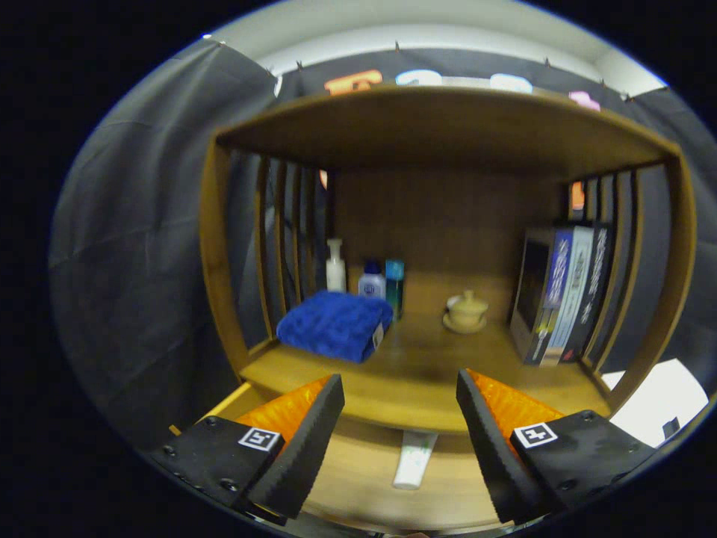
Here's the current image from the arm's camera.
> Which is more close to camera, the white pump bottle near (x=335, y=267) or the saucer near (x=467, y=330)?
The saucer is the nearer one.
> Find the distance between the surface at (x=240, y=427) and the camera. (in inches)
It's 2.7 in away.
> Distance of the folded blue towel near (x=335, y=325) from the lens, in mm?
Roughly 389 mm.
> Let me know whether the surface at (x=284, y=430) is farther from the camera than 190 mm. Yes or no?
no
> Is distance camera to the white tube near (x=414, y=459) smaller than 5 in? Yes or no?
no
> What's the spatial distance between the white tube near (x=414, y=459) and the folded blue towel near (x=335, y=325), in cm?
The distance is about 26.7 cm.
